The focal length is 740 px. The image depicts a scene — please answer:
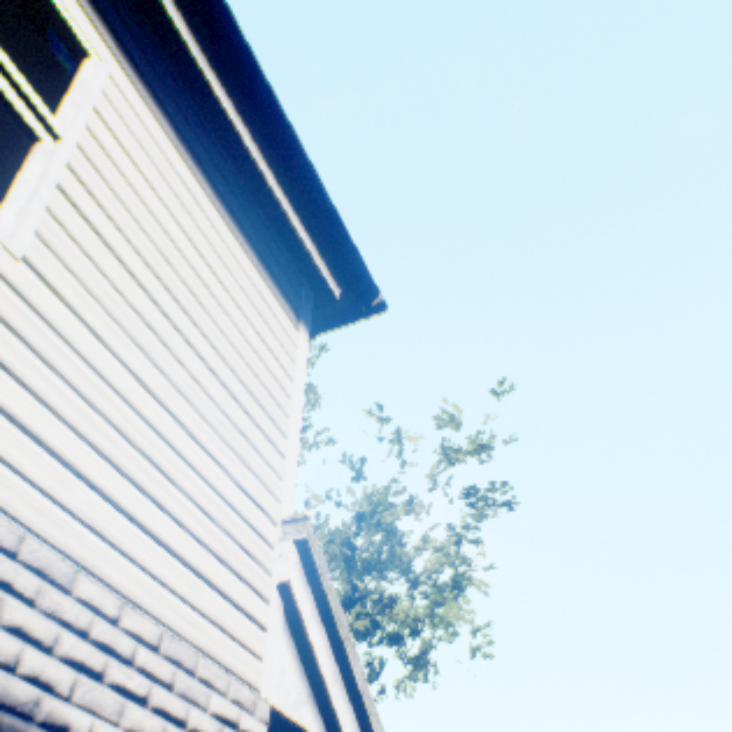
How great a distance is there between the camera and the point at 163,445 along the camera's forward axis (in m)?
3.41

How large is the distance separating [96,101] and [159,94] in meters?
0.74

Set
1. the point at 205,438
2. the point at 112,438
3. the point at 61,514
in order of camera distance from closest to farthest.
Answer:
the point at 61,514 → the point at 112,438 → the point at 205,438

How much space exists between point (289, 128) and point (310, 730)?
370cm

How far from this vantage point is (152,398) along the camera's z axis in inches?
136

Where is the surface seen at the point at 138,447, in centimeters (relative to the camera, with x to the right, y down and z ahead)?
(-100, 37, 322)

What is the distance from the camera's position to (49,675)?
233cm

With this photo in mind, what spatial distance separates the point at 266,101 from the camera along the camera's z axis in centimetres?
494

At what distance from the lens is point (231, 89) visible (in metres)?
4.87

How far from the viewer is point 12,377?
8.82 ft

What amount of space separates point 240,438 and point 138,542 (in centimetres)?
118

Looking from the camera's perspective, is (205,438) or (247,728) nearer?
(247,728)

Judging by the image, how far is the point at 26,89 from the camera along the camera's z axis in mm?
3366

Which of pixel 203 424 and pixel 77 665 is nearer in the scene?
pixel 77 665

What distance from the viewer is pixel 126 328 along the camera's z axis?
345 centimetres

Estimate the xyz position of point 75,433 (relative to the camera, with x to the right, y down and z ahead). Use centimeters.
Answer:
(-114, 28, 288)

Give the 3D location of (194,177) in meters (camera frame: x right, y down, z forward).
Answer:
(-1.02, -1.05, 4.61)

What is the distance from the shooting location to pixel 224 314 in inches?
173

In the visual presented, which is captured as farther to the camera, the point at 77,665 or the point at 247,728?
the point at 247,728

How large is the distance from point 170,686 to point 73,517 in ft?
2.68

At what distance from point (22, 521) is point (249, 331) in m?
2.35

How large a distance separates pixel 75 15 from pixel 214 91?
107 centimetres

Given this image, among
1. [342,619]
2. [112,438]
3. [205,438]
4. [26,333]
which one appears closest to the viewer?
[26,333]
